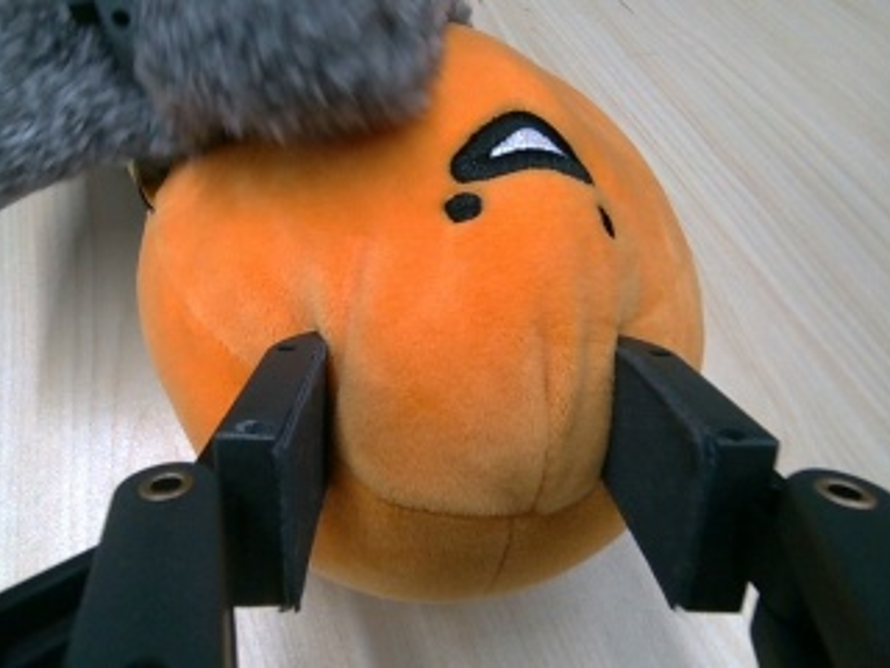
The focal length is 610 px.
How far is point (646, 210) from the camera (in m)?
0.103
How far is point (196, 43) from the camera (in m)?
0.101
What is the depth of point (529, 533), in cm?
8.7
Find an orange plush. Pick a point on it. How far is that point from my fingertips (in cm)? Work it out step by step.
Where the fingertips would meet: pixel (453, 369), depth ≈ 11.2 cm
Orange plush: pixel (460, 240), depth ≈ 8.5 cm
Ahead = object depth - fingertip depth = 8.5 - 11.2 = -2.7 cm
Right of the fingertips ≈ -0.1 cm
Down from the fingertips ≈ -2.0 cm
Distance = sqrt(ahead^2 + right^2 + down^2) = sqrt((-2.7)^2 + (-0.1)^2 + (-2.0)^2) = 3.4 cm
